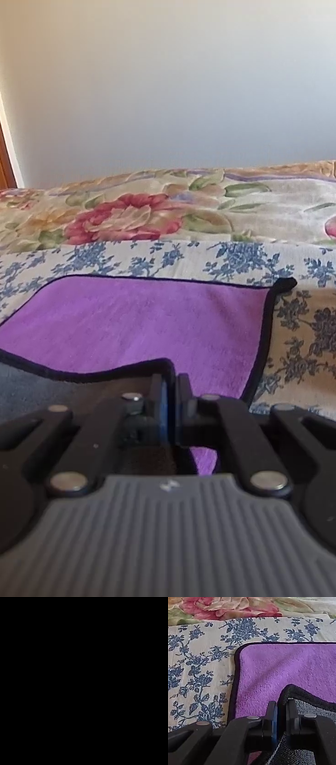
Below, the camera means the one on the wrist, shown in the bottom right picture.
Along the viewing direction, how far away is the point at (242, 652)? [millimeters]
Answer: 357 millimeters
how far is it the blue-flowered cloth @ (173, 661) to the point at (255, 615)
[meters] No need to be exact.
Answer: 0.24 meters
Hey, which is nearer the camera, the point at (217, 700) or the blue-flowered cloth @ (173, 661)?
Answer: the point at (217, 700)
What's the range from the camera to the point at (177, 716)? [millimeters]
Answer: 258 millimeters
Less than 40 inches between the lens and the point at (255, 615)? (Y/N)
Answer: Y
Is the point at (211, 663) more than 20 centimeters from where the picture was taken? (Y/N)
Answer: Y
